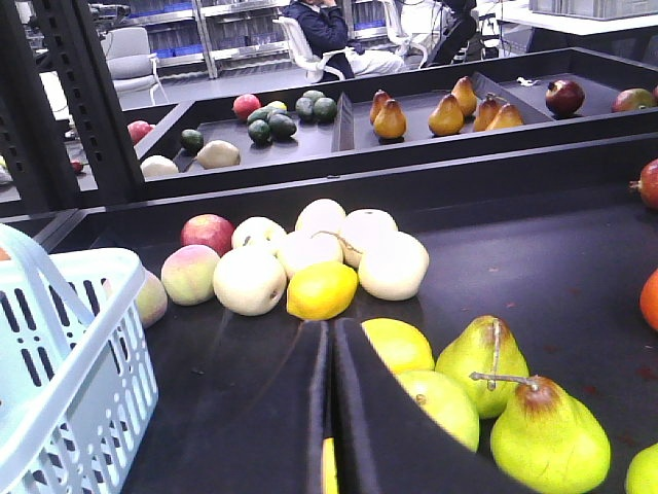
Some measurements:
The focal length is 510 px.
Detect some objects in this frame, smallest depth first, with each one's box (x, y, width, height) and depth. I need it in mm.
1. green pear: [490, 376, 121, 118]; 336 mm
2. green pear: [435, 315, 94, 104]; 404 mm
3. yellow lemon: [362, 318, 72, 56]; 448 mm
4. yellow lemon: [287, 260, 71, 60]; 562 mm
5. peach: [160, 245, 60, 61]; 631 mm
6. red apple: [181, 214, 54, 42]; 714 mm
7. brown orange pear: [486, 103, 37, 28]; 968 mm
8. brown orange pear: [473, 94, 29, 38]; 1029 mm
9. red apple: [545, 79, 40, 38]; 1105 mm
10. brown orange pear: [428, 94, 36, 42]; 1117 mm
11. brown orange pear: [373, 99, 33, 40]; 1144 mm
12. brown orange pear: [451, 76, 27, 41]; 1208 mm
13. brown orange pear: [370, 90, 22, 35]; 1213 mm
14. red apple: [232, 94, 30, 27]; 1470 mm

